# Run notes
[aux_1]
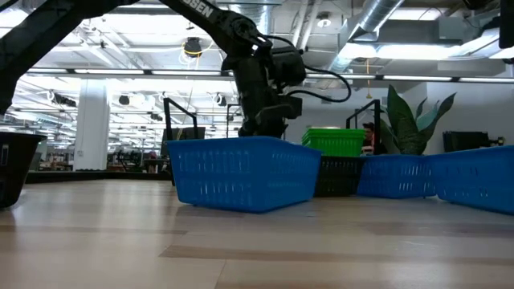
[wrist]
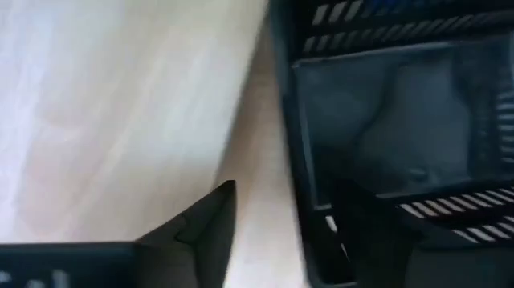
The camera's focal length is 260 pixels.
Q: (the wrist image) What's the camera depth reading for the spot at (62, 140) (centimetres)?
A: 10.1 cm
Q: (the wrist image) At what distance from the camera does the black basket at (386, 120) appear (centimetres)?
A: 13.1 cm
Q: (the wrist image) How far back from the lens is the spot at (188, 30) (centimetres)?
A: 9.9 cm
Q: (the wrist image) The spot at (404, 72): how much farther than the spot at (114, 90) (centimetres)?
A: 2.8 cm
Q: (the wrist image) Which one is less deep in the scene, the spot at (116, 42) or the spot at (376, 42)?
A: the spot at (116, 42)
